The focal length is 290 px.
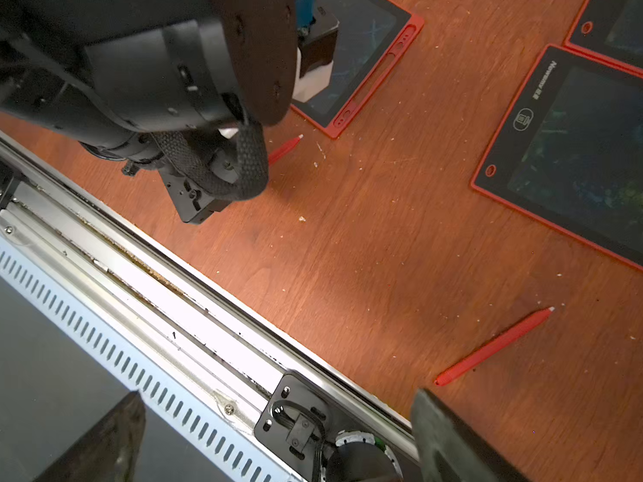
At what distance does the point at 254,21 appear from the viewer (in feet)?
0.279

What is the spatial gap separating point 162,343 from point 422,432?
28.0 cm

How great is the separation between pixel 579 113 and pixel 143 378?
1.595 feet

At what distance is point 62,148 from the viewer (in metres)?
0.310

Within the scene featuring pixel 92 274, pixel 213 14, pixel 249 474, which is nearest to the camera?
pixel 213 14

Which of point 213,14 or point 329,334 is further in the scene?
point 329,334

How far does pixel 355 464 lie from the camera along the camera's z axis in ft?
0.589

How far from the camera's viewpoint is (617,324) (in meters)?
0.285

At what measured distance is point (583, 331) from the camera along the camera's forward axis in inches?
11.23

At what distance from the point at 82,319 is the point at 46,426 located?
0.382ft

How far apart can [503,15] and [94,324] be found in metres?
0.519

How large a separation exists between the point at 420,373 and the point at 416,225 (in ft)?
0.423

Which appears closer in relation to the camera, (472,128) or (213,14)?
(213,14)

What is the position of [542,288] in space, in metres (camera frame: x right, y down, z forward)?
(0.193, 0.039, 0.289)

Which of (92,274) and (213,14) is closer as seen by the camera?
(213,14)

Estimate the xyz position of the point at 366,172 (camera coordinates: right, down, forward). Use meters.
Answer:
(0.042, -0.064, 0.302)

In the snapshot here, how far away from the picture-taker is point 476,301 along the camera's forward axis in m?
0.289

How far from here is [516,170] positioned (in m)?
0.297

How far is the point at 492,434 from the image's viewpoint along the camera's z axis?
0.914ft

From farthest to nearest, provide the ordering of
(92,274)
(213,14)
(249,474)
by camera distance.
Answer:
(92,274)
(249,474)
(213,14)

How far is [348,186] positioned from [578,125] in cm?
20.9

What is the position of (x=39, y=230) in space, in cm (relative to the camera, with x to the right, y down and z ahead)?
(-34.0, -1.2, 30.4)

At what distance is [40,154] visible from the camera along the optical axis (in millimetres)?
311
